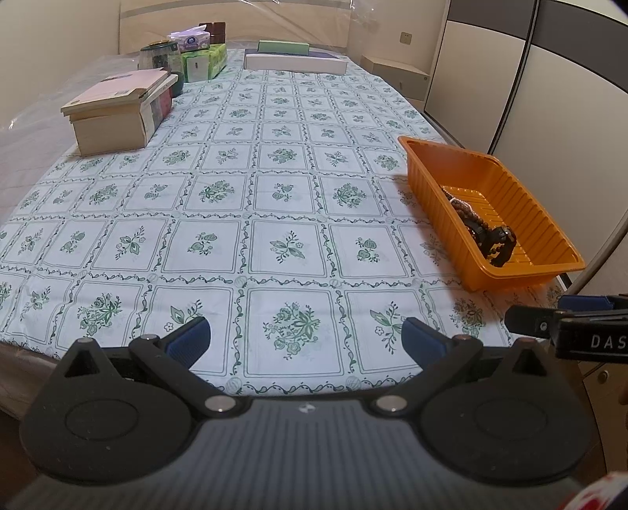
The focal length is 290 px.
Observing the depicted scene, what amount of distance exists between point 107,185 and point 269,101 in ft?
1.437

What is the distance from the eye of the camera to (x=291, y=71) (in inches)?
34.77

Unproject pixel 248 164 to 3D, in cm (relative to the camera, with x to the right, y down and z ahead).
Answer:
(-8.8, -12.7, 42.0)

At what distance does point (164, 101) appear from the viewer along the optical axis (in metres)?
0.533

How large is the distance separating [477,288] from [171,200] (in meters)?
0.379

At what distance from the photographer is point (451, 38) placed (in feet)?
4.826

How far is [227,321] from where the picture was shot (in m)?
0.231

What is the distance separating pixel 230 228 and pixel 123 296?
0.138 m

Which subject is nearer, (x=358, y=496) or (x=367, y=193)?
(x=358, y=496)

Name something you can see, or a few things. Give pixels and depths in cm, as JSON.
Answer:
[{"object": "jar", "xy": [159, 59], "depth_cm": 56.6}]

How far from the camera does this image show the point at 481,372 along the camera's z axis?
75 millimetres

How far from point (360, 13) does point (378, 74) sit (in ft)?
1.622

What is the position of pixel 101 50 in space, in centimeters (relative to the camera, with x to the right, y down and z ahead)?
(-127.2, -122.9, 114.8)

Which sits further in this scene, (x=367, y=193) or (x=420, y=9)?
(x=420, y=9)

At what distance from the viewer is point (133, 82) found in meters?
0.432

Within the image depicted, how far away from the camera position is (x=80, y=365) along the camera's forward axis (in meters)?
0.065

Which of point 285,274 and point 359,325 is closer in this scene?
point 359,325

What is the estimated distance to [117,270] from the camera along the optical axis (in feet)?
0.825
